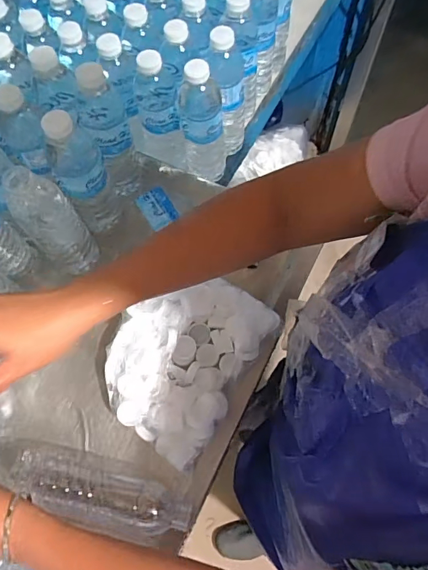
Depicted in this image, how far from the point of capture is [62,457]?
521 millimetres

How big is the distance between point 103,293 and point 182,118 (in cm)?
32.6

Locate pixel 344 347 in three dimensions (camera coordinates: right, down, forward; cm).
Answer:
(8.9, 4.3, 29.1)

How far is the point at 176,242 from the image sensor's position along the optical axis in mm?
399

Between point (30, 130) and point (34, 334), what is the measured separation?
27.8cm

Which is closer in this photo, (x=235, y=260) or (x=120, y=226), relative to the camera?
(x=235, y=260)

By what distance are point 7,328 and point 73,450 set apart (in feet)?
0.815

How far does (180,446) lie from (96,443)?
11.5 centimetres

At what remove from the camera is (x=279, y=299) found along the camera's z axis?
2.020 ft

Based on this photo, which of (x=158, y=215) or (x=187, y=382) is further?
(x=158, y=215)

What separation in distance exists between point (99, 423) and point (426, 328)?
44.4 cm

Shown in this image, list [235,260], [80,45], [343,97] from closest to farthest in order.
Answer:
[235,260] < [80,45] < [343,97]

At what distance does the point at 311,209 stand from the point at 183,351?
10.24 inches

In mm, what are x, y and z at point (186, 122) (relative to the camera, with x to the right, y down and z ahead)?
(-39, -225, 593)

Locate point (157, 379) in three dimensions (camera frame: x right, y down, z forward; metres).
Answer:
(-0.069, 0.115, 0.521)

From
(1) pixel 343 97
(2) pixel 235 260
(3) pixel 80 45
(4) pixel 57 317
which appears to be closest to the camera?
(4) pixel 57 317

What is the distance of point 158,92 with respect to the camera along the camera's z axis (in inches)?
24.76

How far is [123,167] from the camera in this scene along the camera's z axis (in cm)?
65.7

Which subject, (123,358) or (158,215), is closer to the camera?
(123,358)

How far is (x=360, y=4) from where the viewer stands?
3.790ft

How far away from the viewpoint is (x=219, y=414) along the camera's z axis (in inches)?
20.28

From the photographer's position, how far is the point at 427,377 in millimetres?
227

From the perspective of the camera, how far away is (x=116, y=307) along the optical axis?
1.255ft
